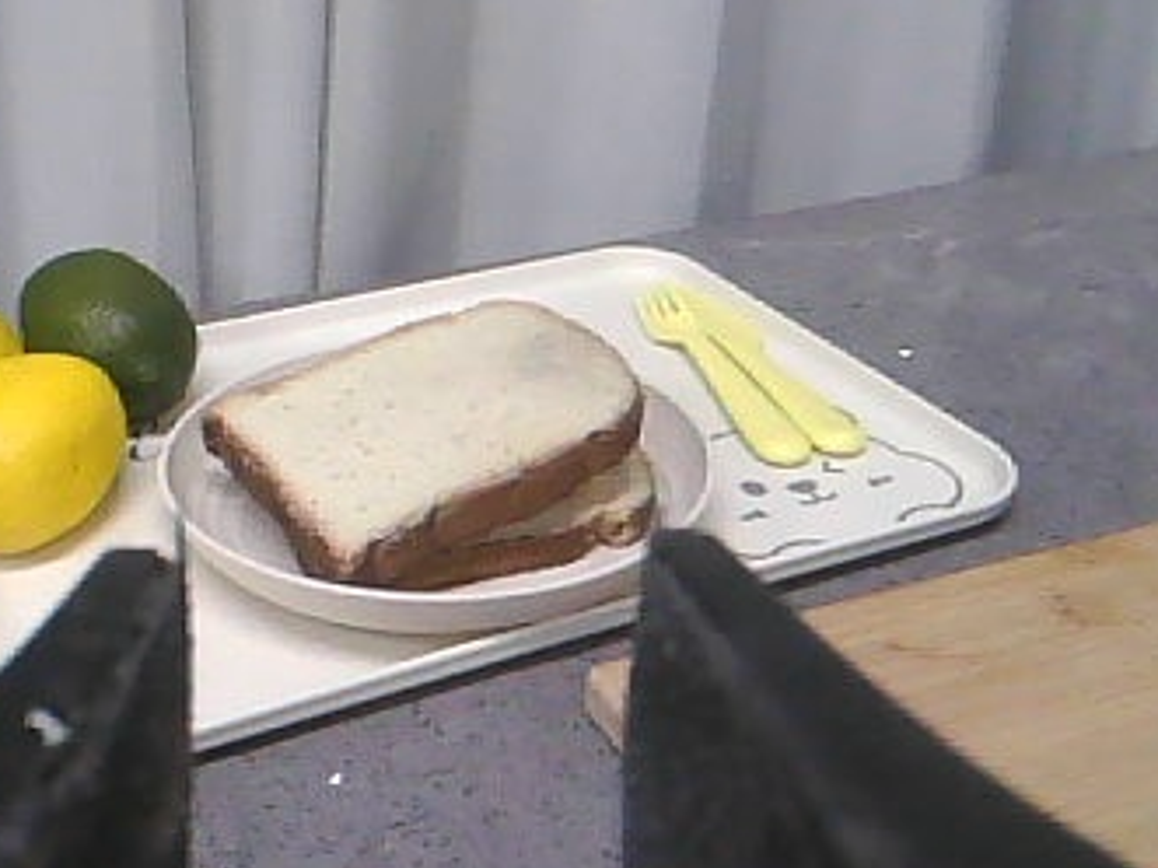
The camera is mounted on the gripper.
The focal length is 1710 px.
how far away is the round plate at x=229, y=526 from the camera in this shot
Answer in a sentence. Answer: The round plate at x=229, y=526 is at a depth of 61.5 centimeters.
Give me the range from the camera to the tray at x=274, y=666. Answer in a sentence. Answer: From the lens, the tray at x=274, y=666 is about 54.8 centimeters away.
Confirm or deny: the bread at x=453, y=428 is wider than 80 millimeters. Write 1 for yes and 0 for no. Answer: 1
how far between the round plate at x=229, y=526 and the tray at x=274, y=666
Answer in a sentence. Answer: A string stretched from the round plate at x=229, y=526 to the tray at x=274, y=666 would measure 7.8 centimeters.
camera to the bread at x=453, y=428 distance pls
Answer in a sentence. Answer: The depth of the bread at x=453, y=428 is 58.8 centimeters.
